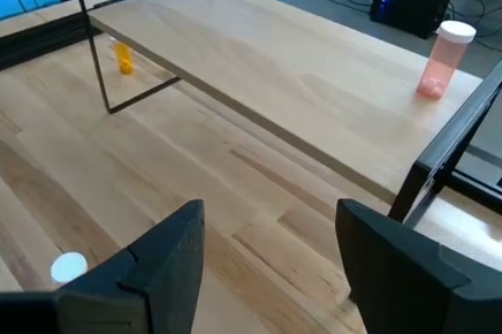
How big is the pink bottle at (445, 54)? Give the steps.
Physical size ≈ 6.5 cm
Edges: (425, 95), (461, 22)
Size in the image = √((461 - 425)² + (95 - 22)²) = 81 px
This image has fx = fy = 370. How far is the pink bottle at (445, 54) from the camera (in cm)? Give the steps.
Distance = focal length · physical size / size in the image = 370 · 6.5 / 81 = 29.7 cm
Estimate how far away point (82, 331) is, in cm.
3.9
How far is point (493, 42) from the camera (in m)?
2.547
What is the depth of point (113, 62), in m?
0.643
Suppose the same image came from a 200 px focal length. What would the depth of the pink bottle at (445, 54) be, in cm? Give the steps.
Distance = focal length · physical size / size in the image = 200 · 6.5 / 81 = 16.0 cm
